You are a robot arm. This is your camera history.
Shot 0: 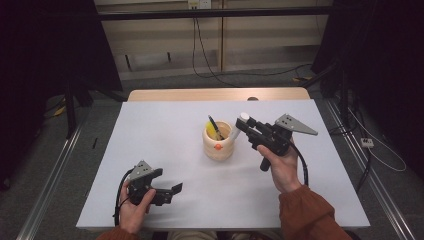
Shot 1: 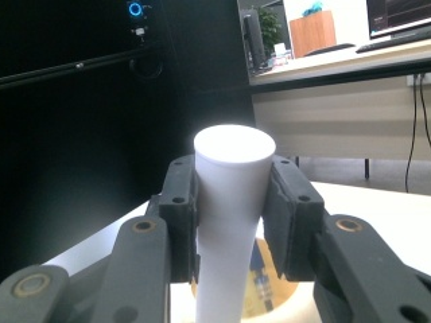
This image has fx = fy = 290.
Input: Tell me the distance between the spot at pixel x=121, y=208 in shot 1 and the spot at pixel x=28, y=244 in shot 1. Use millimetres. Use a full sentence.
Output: The real-world distance between the spot at pixel x=121, y=208 in shot 1 and the spot at pixel x=28, y=244 in shot 1 is approximately 421 millimetres.
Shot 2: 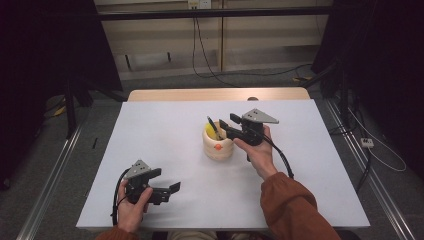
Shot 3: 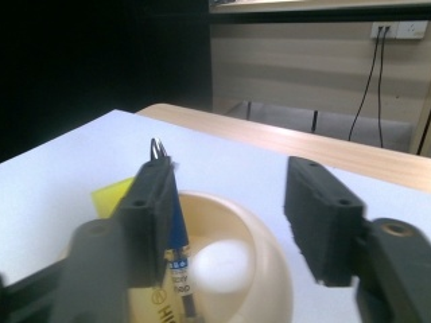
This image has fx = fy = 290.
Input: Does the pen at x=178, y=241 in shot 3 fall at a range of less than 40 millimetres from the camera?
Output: Nope
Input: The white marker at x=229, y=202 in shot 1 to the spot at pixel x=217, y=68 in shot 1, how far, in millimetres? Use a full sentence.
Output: The actual distance between the white marker at x=229, y=202 in shot 1 and the spot at pixel x=217, y=68 in shot 1 is close to 1387 millimetres.
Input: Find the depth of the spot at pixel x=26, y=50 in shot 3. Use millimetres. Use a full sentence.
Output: The camera sees the spot at pixel x=26, y=50 in shot 3 at a depth of 1046 millimetres.
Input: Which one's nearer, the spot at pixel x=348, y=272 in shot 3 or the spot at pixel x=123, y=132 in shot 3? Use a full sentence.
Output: Comparing how far the spot at pixel x=348, y=272 in shot 3 and the spot at pixel x=123, y=132 in shot 3 are from the camera, the nearer is the spot at pixel x=348, y=272 in shot 3.
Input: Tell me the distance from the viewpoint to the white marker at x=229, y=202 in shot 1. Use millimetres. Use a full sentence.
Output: The range from the camera to the white marker at x=229, y=202 in shot 1 is 93 millimetres.
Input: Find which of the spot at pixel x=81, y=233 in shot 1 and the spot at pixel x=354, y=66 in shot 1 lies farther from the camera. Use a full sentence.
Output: When the spot at pixel x=81, y=233 in shot 1 and the spot at pixel x=354, y=66 in shot 1 are compared by camera distance, the farther is the spot at pixel x=81, y=233 in shot 1.
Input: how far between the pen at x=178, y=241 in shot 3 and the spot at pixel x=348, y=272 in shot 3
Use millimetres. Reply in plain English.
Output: Straight-line distance, the pen at x=178, y=241 in shot 3 to the spot at pixel x=348, y=272 in shot 3: 54 millimetres.
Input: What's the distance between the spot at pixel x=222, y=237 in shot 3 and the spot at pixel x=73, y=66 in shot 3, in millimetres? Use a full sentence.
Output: In the real scene, the spot at pixel x=222, y=237 in shot 3 and the spot at pixel x=73, y=66 in shot 3 are separated by 1278 millimetres, point to point.
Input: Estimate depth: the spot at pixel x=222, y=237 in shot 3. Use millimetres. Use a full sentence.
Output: The spot at pixel x=222, y=237 in shot 3 has a depth from the camera of 142 millimetres.
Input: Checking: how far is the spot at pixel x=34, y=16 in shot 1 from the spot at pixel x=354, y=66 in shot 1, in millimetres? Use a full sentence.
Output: The real-world distance between the spot at pixel x=34, y=16 in shot 1 and the spot at pixel x=354, y=66 in shot 1 is approximately 1249 millimetres.
